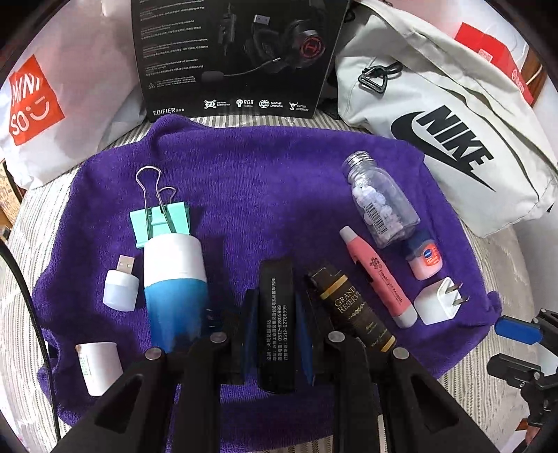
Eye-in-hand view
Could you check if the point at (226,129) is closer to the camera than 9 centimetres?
No.
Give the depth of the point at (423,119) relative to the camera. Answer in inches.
About 6.3 inches.
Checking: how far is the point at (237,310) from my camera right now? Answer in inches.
That's 4.9 inches.
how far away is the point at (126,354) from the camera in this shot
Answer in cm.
9.8 centimetres or so.
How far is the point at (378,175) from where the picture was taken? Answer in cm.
Roughly 15.2 centimetres.
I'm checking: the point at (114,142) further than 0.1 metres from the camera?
Yes.
